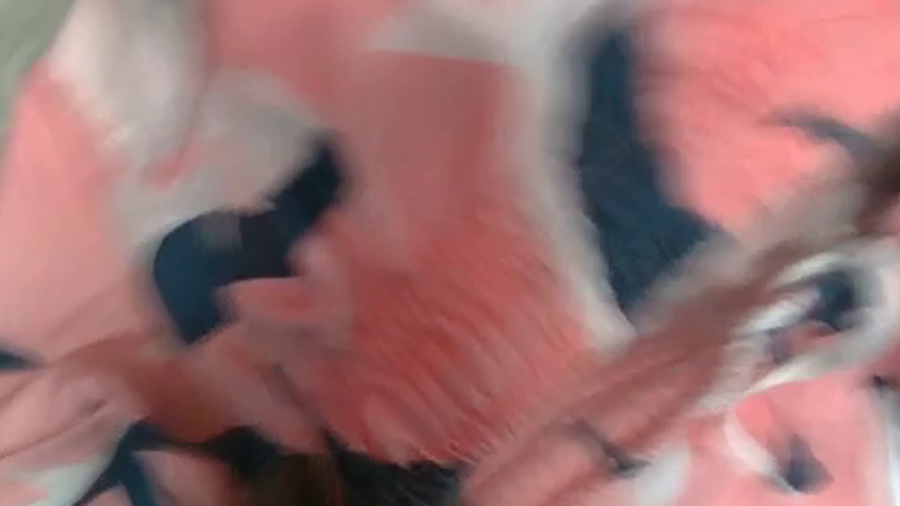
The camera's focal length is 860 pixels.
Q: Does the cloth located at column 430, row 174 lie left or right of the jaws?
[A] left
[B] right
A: B
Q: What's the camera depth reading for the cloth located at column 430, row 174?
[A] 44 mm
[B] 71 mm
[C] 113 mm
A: C
